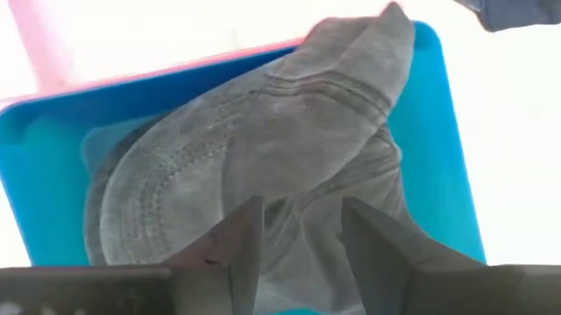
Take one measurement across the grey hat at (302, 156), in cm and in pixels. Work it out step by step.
Physical span ≈ 15.7 cm
Endpoints: (126, 151), (398, 160)
Span in the image = √((398 - 126)² + (160 - 151)²) = 272 px
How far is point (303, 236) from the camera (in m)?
0.149
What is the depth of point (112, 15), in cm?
20.5
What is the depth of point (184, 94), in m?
0.176
